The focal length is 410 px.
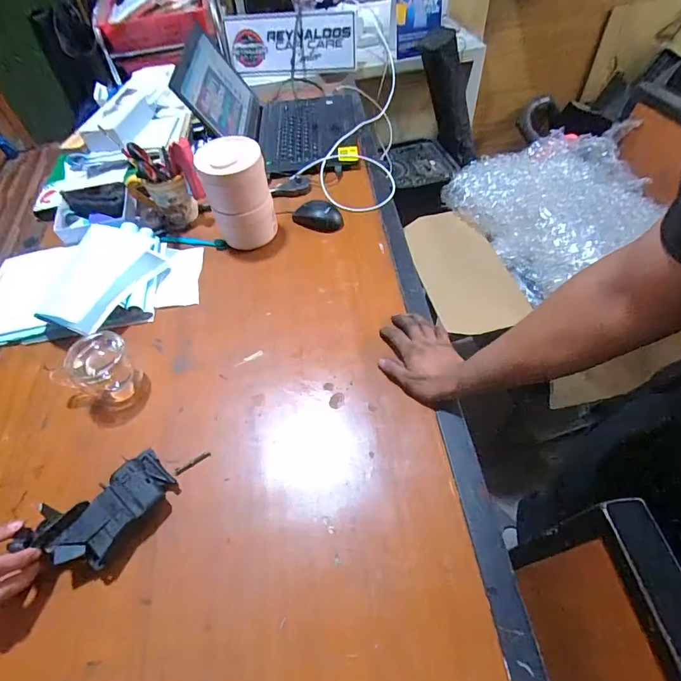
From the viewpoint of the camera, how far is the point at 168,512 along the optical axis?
1.746ft

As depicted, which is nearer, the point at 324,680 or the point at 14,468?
the point at 324,680

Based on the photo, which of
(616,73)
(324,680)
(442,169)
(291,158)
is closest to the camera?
(324,680)

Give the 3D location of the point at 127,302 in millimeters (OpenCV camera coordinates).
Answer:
(-370, -67, 715)

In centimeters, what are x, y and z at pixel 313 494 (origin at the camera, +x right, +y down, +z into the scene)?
(-3.5, 20.0, 53.1)

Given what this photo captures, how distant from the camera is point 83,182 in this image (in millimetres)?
1013

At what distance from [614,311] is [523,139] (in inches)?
62.05

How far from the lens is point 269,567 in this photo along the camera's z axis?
1.587 ft

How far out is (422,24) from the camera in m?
1.373

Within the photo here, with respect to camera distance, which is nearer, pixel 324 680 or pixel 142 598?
pixel 324 680

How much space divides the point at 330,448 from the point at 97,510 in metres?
0.298

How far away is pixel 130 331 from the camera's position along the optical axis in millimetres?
731

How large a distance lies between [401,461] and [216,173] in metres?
0.556

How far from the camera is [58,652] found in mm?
454

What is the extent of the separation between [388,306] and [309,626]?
18.16 inches

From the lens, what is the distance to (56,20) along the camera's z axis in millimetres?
1279

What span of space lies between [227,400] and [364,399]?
0.210 meters

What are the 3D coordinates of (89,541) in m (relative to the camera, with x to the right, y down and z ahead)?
(-0.297, 0.238, 0.485)

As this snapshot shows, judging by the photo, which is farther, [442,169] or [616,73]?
[616,73]

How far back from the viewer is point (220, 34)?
4.112 feet

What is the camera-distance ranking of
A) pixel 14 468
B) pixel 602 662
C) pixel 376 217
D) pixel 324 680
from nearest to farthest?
pixel 324 680
pixel 602 662
pixel 14 468
pixel 376 217

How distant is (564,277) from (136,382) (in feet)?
2.629

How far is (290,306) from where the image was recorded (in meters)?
0.727
